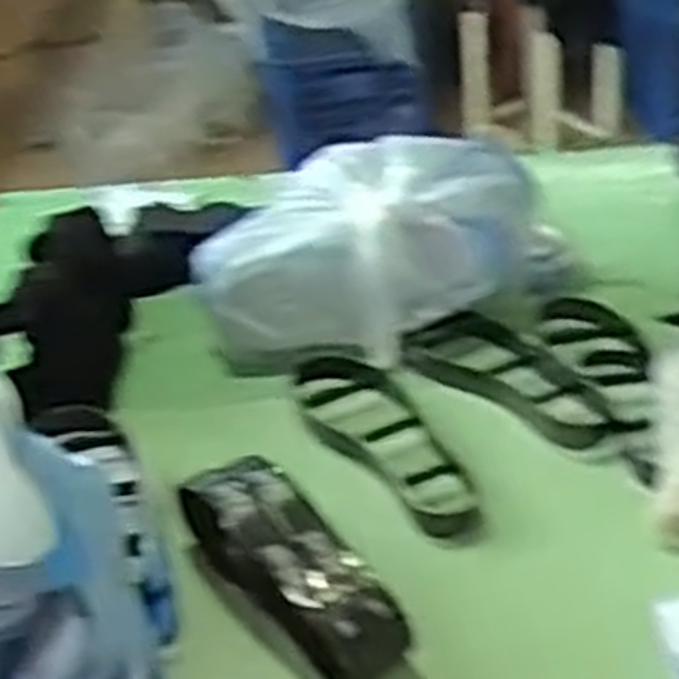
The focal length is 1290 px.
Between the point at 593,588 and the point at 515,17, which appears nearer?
the point at 593,588

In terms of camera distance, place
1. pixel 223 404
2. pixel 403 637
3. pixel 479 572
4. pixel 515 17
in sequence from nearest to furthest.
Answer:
pixel 403 637
pixel 479 572
pixel 223 404
pixel 515 17

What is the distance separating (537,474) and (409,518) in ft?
0.444

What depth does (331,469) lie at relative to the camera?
1213 millimetres

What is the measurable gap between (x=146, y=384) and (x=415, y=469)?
310mm

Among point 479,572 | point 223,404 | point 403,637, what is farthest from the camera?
point 223,404

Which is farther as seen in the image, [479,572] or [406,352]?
[406,352]

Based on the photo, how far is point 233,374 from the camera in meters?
1.361

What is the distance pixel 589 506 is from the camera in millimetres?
1148

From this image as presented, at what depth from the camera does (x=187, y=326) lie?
137.1cm

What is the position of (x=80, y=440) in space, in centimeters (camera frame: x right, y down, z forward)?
(-22.2, 8.7, 113.7)

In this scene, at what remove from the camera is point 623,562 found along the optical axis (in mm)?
1088

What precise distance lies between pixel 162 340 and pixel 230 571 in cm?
35.9

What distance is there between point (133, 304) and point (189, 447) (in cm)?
20.8

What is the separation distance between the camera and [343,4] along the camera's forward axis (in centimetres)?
275.2

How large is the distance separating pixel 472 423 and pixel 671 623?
29.0 centimetres

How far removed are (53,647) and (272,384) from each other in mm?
451

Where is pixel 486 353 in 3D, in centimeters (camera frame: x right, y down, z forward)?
(15.2, 1.5, 132.8)

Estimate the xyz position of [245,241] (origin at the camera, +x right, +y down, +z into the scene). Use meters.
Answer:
(-0.096, -0.101, 1.342)

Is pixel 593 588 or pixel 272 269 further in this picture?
pixel 272 269

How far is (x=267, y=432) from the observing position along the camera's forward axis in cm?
124.8

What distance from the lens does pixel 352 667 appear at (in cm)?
99.2

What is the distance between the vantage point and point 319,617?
98.7 centimetres
